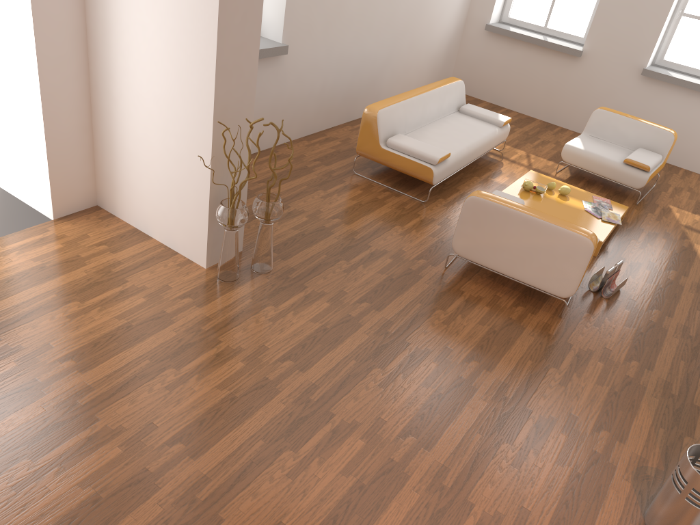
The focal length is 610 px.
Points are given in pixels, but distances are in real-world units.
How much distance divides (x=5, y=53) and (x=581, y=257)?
3887 mm

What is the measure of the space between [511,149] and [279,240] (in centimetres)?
375

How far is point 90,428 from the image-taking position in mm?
2799

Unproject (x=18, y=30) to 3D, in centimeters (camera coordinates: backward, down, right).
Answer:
(-364, -139, -199)

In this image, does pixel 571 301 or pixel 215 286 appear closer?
pixel 215 286

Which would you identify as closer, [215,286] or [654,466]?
[654,466]

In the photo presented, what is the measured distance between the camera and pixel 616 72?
7601 mm

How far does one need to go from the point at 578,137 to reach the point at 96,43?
505 cm

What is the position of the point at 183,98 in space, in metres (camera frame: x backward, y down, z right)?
(-3.56, -0.96, -0.98)

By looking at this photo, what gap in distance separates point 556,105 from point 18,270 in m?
6.91

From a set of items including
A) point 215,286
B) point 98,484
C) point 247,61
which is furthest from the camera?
point 215,286

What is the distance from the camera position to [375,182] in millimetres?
5649

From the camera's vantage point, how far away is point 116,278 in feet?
12.4

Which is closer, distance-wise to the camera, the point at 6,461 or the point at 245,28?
the point at 6,461

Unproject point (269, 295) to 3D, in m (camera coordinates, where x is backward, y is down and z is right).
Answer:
(-3.89, 0.21, -0.52)

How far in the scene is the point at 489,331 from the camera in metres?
3.96

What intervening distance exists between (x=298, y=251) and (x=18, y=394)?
81.1 inches

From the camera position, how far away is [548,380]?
143 inches

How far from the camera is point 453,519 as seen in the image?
2709 millimetres

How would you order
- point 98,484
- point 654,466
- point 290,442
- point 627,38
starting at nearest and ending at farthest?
point 98,484, point 290,442, point 654,466, point 627,38

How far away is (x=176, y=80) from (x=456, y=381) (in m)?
2.39

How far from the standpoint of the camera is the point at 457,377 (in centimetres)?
352

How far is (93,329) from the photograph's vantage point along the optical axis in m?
3.36
